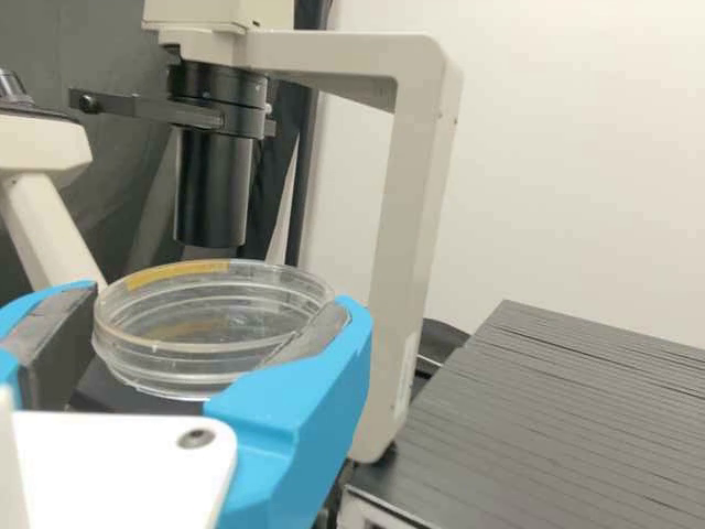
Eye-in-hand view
Range to pixel 408,251?
Approximately 260 mm.
i need the depth for pixel 424,140
Depth: 246 mm.
How far is pixel 411,197 from where the picture was taken?
Its depth is about 253 mm.
Checking: how far is pixel 402,135 from my camera right now?
Close to 249 mm.
How far off is pixel 408,251 from pixel 411,197?
Straight line: 28 mm.
